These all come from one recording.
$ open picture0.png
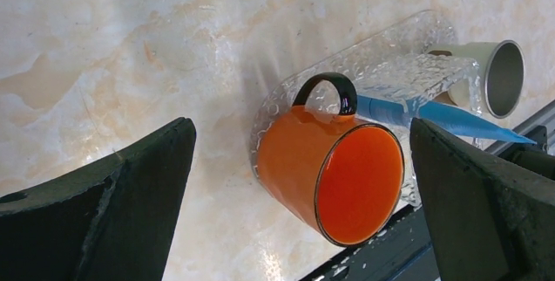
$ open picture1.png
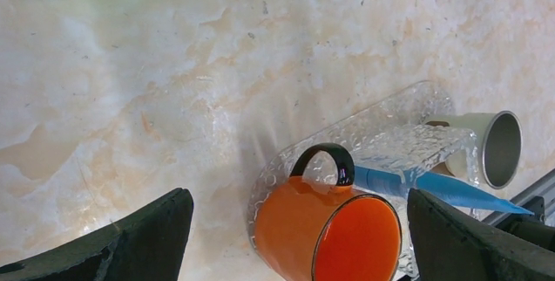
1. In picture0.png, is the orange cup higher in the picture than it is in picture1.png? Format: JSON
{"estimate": "yes"}
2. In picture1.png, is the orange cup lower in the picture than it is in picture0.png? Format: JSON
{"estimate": "yes"}
